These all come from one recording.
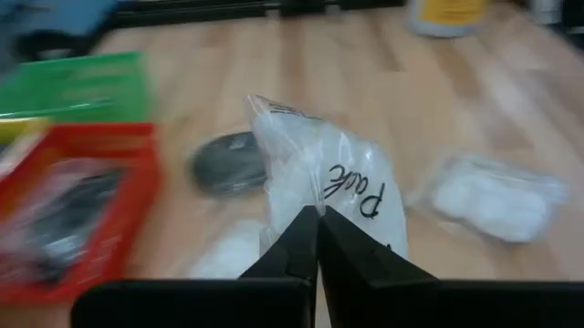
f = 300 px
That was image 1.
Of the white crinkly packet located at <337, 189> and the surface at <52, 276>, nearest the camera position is the white crinkly packet located at <337, 189>.
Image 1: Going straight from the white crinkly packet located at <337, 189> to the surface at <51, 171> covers 28.4 centimetres.
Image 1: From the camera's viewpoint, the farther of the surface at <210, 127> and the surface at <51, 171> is the surface at <210, 127>.
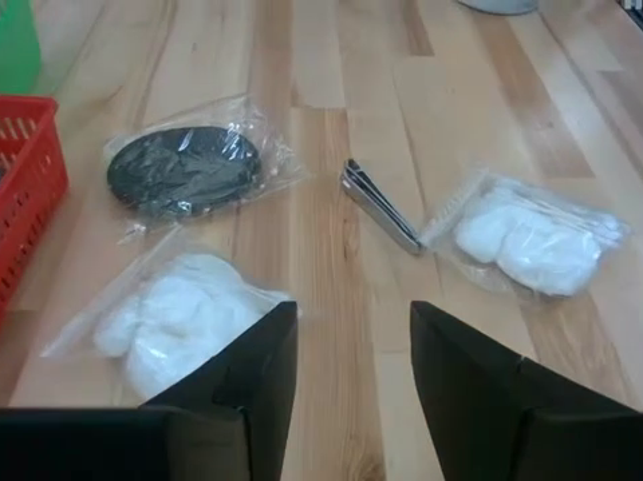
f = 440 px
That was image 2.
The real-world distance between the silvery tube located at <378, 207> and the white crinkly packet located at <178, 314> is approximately 13.6 centimetres.
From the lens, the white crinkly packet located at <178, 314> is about 20.5 centimetres away.
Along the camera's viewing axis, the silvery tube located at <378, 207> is 27.3 centimetres out.
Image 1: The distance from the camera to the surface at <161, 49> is 48.6 centimetres.
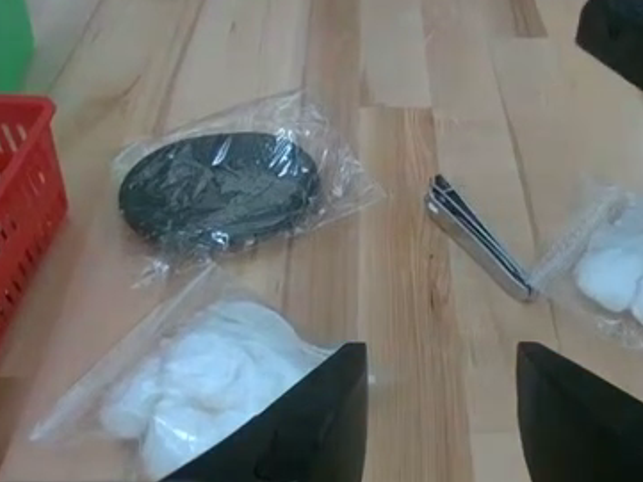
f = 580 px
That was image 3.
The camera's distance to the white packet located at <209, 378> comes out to 21.4 centimetres.
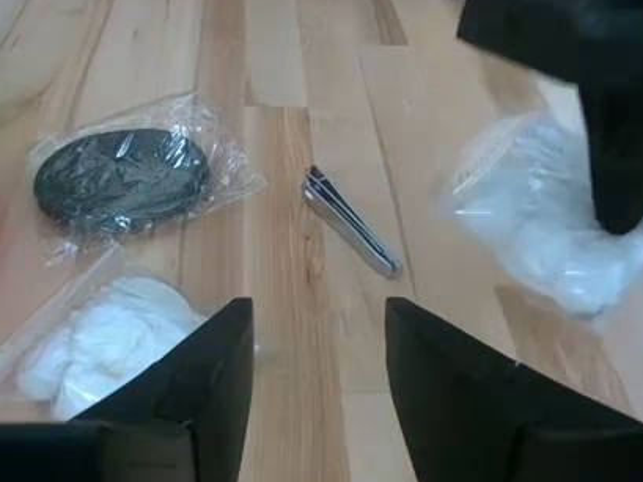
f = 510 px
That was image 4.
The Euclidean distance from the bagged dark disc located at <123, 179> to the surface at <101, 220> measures 2.9 centimetres.
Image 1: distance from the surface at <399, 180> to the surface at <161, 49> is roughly 43.5 centimetres
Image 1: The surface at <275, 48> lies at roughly 45.8 centimetres from the camera.
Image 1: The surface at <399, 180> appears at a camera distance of 27.1 centimetres.
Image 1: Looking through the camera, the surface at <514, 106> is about 32.7 centimetres away.
